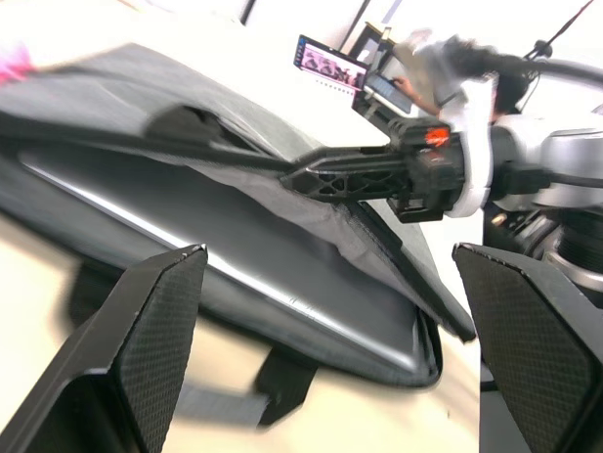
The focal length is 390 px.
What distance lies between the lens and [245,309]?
249 mm

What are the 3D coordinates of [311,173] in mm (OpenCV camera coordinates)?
(6, -31, 231)

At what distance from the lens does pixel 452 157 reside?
22.7cm

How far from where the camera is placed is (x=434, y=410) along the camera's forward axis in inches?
11.28

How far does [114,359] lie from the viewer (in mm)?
58

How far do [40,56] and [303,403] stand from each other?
0.388 m

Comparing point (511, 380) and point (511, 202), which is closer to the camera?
point (511, 380)

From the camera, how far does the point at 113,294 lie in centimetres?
7.1

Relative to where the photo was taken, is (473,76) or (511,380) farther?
(473,76)

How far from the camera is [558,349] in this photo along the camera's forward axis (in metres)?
0.063

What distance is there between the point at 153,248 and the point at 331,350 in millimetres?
136

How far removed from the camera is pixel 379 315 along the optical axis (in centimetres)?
31.3

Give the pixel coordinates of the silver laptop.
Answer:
(235,259)

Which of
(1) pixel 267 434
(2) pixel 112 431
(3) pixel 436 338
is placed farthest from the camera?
(3) pixel 436 338

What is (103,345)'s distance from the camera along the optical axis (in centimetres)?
6.0

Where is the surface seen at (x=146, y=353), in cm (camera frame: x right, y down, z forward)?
(-2.7, 2.2, 6.6)

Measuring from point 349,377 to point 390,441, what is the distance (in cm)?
4.7

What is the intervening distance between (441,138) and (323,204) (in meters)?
0.084
